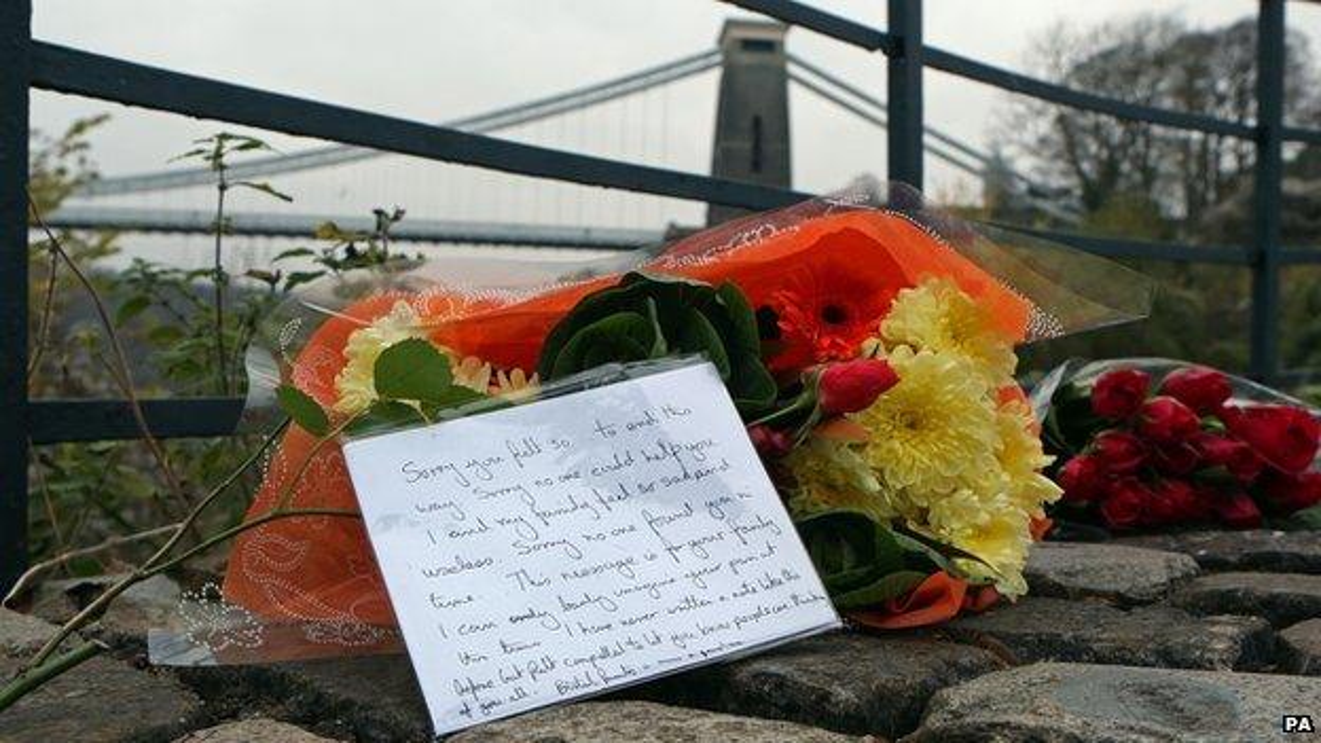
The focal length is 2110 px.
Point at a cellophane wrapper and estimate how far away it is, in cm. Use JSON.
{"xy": [513, 322], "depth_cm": 120.8}
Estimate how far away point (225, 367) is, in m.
1.83
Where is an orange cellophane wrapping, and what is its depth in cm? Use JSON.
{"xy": [517, 337], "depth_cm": 121.5}
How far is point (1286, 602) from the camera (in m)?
1.31
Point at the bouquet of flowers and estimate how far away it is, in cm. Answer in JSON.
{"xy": [788, 352], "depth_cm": 123.0}
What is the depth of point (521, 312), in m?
1.21
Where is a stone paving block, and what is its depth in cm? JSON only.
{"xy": [1118, 636], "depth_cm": 117.5}
